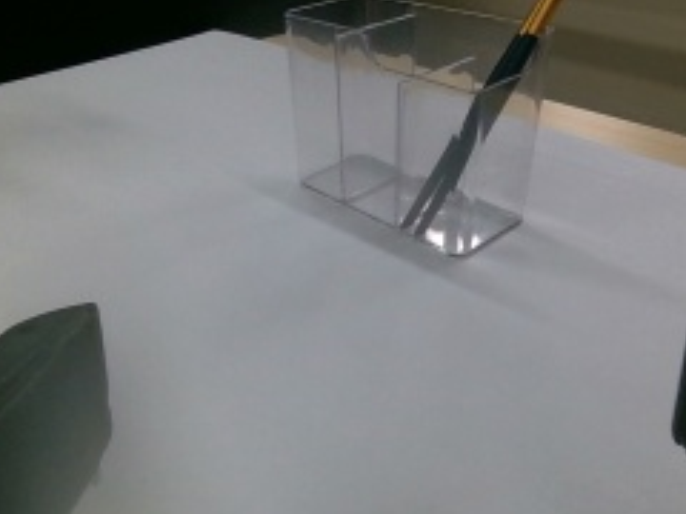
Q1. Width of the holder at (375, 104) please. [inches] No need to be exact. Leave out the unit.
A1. 5

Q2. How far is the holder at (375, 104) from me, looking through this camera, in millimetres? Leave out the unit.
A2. 300

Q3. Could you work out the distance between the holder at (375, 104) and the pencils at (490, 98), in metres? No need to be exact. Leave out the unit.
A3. 0.06

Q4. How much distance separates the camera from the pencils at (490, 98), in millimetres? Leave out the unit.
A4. 263

